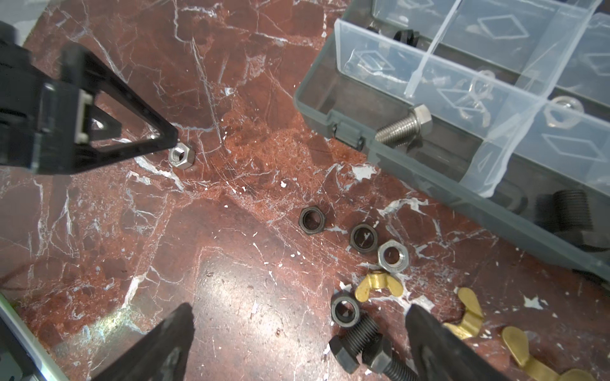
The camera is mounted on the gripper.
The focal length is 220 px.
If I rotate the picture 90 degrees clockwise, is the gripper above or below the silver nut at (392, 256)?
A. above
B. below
A.

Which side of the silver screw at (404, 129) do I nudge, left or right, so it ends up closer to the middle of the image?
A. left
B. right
B.

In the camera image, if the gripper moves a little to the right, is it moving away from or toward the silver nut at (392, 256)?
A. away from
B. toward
B.

